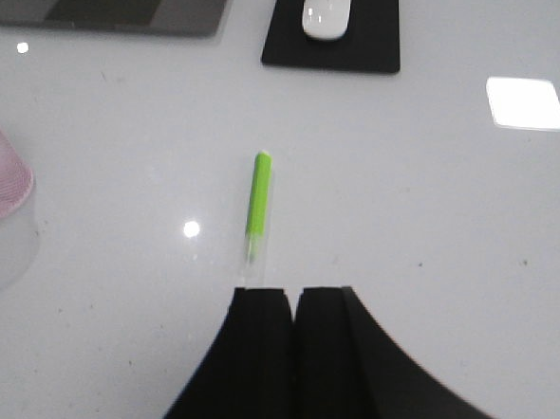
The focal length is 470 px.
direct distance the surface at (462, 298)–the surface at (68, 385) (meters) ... 0.305
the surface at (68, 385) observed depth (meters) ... 0.346
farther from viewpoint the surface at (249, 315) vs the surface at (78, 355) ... surface at (78, 355)
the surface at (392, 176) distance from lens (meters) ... 0.447
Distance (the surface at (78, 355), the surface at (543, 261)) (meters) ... 0.379
